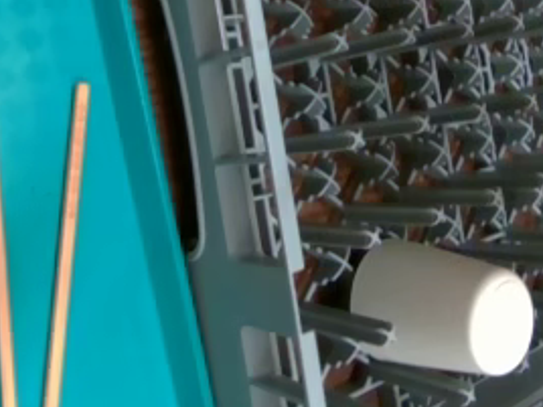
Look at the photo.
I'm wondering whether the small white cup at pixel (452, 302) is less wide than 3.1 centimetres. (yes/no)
no

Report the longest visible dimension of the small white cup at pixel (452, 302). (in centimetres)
It measures roughly 10.3 centimetres.

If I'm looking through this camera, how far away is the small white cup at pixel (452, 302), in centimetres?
It's about 35.5 centimetres away.

